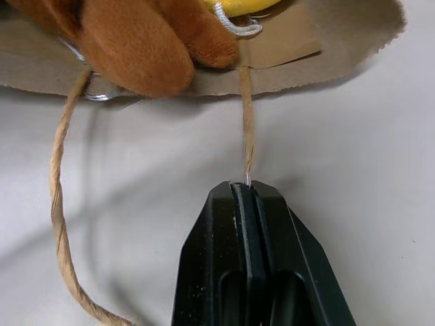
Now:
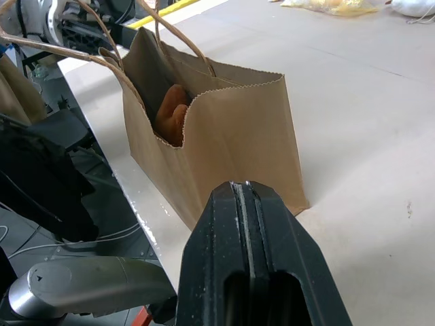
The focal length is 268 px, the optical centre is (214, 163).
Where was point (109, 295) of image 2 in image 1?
out of view
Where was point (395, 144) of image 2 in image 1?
out of view
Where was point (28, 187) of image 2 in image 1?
out of view
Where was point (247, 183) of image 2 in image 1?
on the gripper
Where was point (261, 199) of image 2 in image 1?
on the gripper
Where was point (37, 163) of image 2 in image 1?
out of view
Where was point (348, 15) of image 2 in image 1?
out of view
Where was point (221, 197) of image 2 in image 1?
on the gripper
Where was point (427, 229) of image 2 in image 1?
out of view
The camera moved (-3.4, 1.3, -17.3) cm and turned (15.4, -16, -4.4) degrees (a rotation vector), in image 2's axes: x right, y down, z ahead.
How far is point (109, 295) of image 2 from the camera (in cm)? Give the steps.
In image 1: out of view, so can't triangulate
Depth by eye ≈ 45.4 cm
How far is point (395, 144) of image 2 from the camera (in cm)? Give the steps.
In image 1: out of view, so can't triangulate
Depth by eye ≈ 26.3 cm
